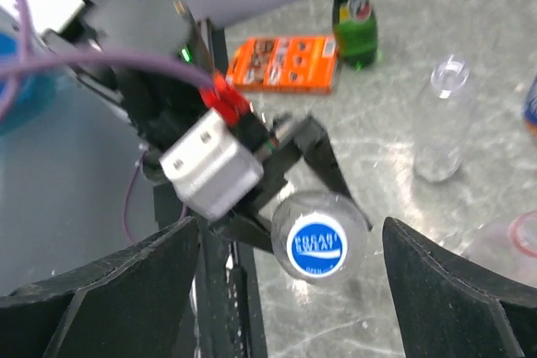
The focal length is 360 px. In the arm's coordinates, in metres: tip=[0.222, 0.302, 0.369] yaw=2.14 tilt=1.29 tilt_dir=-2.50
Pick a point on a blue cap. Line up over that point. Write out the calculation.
Blue cap: at (316, 244)
Going straight down, the gripper lands at: (304, 241)
Gap right in the picture ≈ 0.005 m
Gap up in the picture ≈ -0.001 m
Picture right, in the arm's axes = (cos(yaw), sin(yaw)) = (cos(2.14), sin(2.14)) = (-0.539, 0.842)
Picture up, in the arm's axes = (-sin(yaw), cos(yaw)) = (-0.842, -0.539)
Move = gap right × picture right + gap up × picture up = 0.005 × (-0.539, 0.842) + (-0.001) × (-0.842, -0.539) = (-0.002, 0.005) m
Target = tip + move = (0.222, 0.302) + (-0.002, 0.005) = (0.220, 0.307) m
Distance to move = √((-0.002)² + 0.005²) = 0.005 m
Lined up before the move (within 0.02 m)? 0.005 < 0.02, so yes
